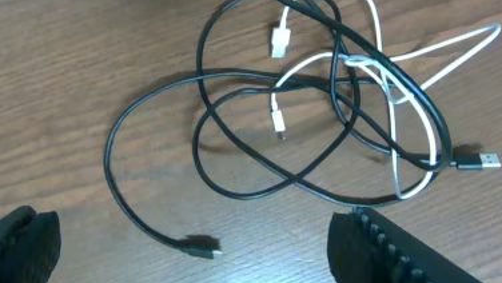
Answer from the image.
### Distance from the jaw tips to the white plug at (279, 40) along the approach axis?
The forward distance from the fingertips along the approach axis to the white plug at (279, 40) is 28.1 cm.

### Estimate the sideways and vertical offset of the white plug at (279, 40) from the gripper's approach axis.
The sideways and vertical offset from the gripper's axis to the white plug at (279, 40) is 7.3 cm to the right and 6.3 cm down.

